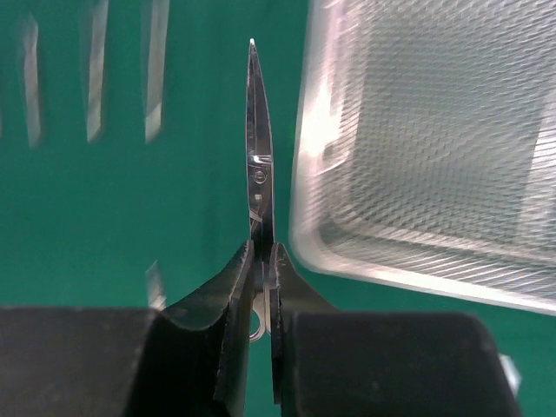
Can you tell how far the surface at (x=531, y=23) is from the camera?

23.3 cm.

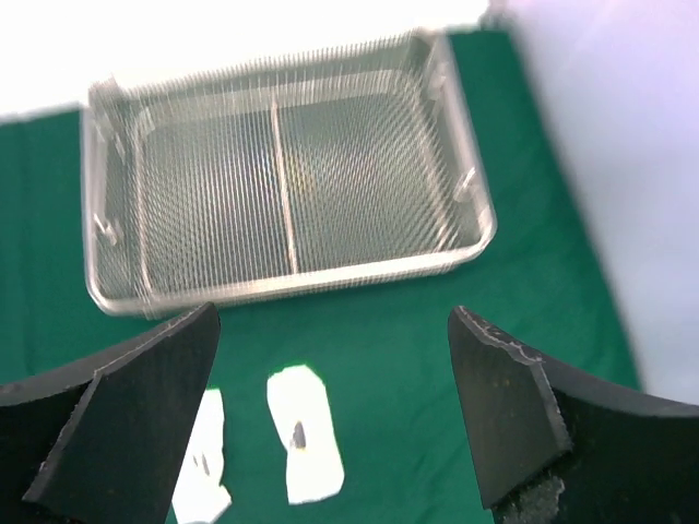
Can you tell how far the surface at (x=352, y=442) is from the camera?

40.3 cm.

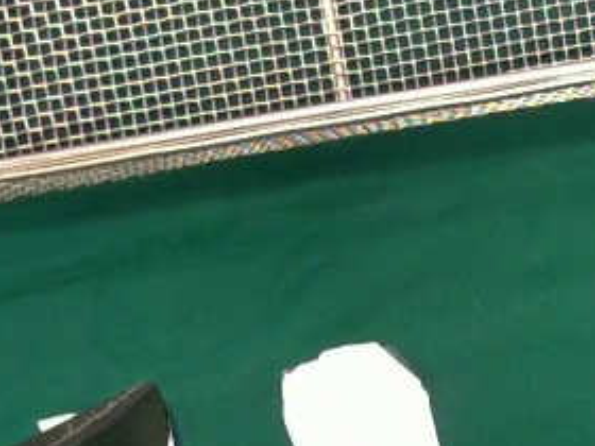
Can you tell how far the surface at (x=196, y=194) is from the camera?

32.4 cm.

